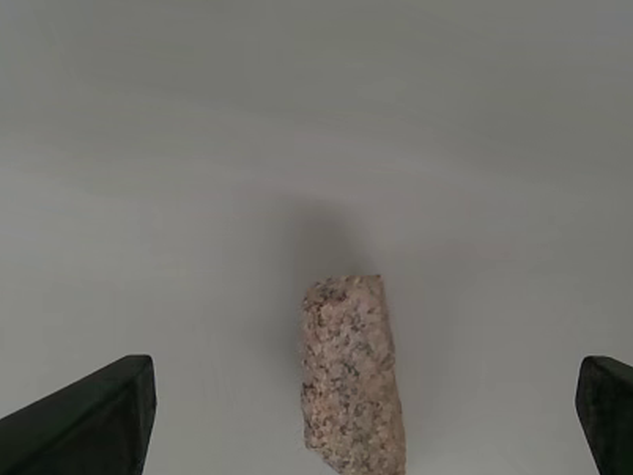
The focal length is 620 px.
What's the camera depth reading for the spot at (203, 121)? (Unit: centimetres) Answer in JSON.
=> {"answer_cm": 18.9}
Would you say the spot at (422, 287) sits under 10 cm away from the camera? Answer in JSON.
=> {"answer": false}
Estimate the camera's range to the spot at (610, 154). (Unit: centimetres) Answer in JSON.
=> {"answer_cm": 19.6}
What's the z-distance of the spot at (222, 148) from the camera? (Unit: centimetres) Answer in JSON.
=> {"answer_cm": 18.9}
